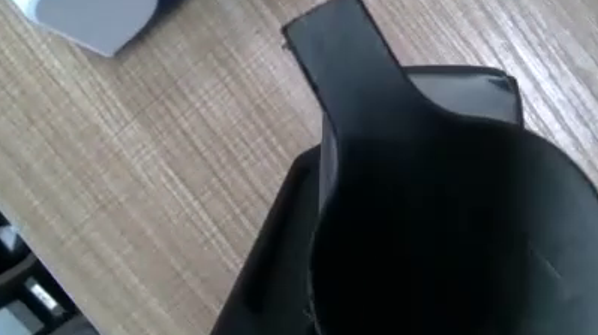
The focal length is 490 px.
(1) Tell me the distance between the camera and point [177, 304]. Measure in mm. Tell me briefly.
Solution: 195 millimetres or so.
(2) Find out if point [107, 213] is farther than 400 millimetres from the camera
Answer yes or no.
Solution: no
(3) How far does the camera sit from point [230, 219]? Measure in mm. Tell me briefly.
Solution: 189 millimetres or so.
(4) Point [418, 14] — depth? Measure in mm. Answer in a sentence.
Solution: It's 173 millimetres away.
(5) Calculate the distance from point [418, 14] to point [558, 41]. Measure in mm. Tell me briefly.
Solution: Somewhere around 50 millimetres.
(6) Between point [230, 219] and point [107, 213], what's the distance? Measure in mm. Tell me briefly.
Solution: Roughly 48 millimetres.
(7) Please verify whether the lens is less than 300 millimetres from point [183, 6]. Answer yes or no.
Solution: yes
